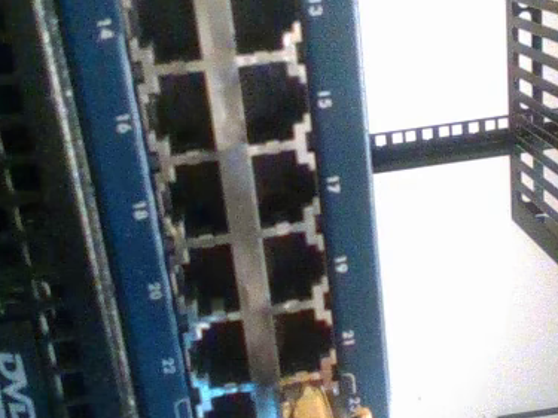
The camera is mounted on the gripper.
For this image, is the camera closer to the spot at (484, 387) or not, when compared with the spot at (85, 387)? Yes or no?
no
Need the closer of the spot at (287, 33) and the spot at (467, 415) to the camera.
the spot at (287, 33)
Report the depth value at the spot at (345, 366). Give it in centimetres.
15.7 centimeters
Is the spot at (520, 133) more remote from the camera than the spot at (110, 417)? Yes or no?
yes
